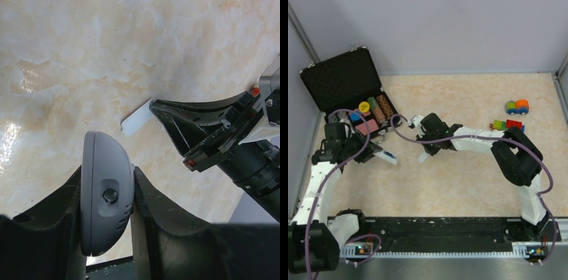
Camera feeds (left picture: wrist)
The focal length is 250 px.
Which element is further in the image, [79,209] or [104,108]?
[104,108]

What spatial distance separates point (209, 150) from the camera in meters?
0.282

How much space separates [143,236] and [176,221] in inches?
0.54

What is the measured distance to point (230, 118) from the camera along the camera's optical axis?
0.253m

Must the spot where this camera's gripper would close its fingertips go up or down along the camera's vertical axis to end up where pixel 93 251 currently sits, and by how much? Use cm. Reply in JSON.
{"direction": "down", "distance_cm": 2.2}

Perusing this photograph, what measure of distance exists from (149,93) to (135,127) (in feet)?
0.161

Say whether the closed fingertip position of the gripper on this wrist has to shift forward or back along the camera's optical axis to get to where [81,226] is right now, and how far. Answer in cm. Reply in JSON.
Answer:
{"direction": "back", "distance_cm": 5.7}

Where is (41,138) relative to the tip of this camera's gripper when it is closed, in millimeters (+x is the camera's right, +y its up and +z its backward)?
(-81, 21, -98)

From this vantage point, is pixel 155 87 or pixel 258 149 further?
pixel 155 87

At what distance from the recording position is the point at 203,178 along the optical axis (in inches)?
22.55

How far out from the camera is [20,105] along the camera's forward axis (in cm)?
21.8

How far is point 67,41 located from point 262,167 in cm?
22.8

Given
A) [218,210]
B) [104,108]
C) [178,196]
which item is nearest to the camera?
[104,108]

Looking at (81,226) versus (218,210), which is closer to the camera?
(81,226)

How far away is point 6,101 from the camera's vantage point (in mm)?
207

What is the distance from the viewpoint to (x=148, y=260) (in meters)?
0.073

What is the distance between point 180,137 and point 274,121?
130 millimetres

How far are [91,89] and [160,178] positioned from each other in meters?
0.228

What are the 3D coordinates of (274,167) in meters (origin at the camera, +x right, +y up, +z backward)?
(0.133, -0.028, -0.267)

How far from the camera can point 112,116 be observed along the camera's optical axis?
0.306m

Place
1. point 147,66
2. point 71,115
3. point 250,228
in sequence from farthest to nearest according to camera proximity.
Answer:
point 147,66 > point 71,115 > point 250,228

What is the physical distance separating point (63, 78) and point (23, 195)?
0.427 feet

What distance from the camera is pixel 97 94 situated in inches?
10.92

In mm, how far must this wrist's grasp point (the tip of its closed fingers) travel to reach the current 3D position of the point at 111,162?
57

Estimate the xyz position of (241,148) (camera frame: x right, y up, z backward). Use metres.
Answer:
(0.102, -0.008, -0.269)

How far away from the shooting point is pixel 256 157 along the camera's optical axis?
0.882 feet

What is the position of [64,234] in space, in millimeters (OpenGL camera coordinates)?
(-19, -24, -63)
